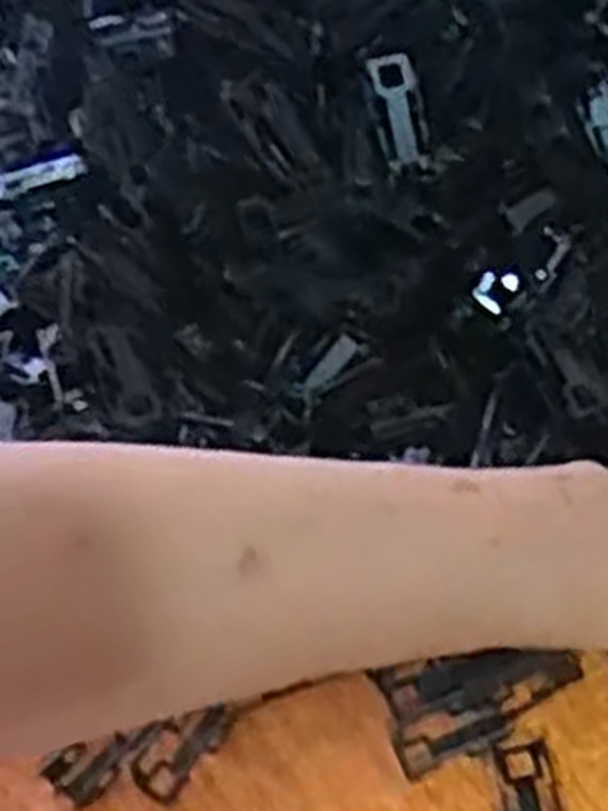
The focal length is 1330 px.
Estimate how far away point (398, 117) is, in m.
0.479
